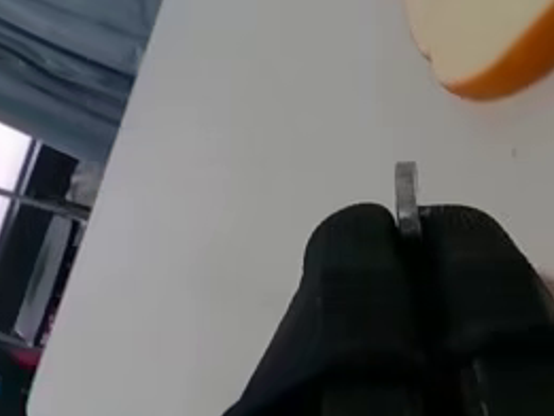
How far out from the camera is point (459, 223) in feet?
0.280

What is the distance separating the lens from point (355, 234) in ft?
0.278

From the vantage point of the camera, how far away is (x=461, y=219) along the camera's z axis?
8.6cm

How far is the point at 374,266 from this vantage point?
78 millimetres

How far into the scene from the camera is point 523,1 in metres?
0.232

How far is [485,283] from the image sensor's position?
7.2 centimetres

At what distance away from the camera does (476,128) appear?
0.866 feet

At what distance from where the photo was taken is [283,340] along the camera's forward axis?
0.072m
